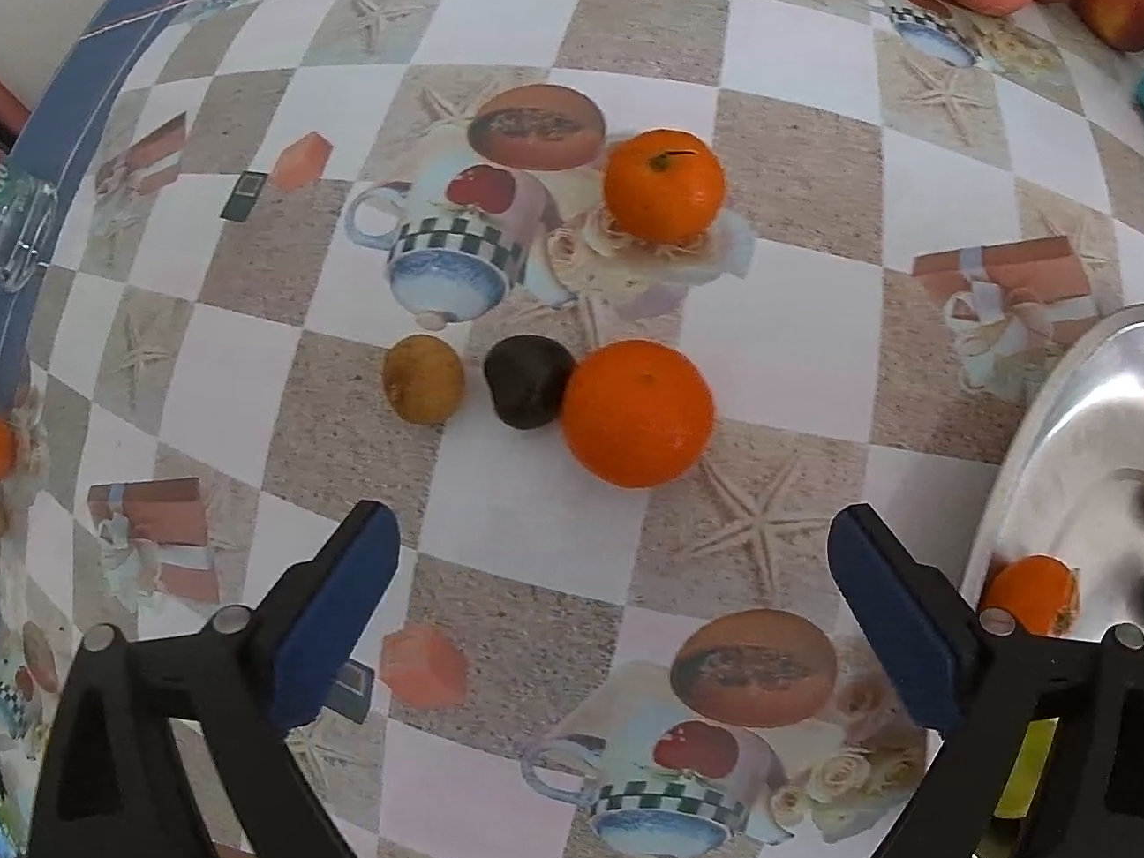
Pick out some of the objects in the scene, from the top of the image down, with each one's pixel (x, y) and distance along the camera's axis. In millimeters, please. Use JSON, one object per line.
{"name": "dark round fruit", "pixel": [527, 376], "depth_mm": 149}
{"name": "small brown round fruit", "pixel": [423, 376], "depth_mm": 147}
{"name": "small brown round fruit", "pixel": [756, 667], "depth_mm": 140}

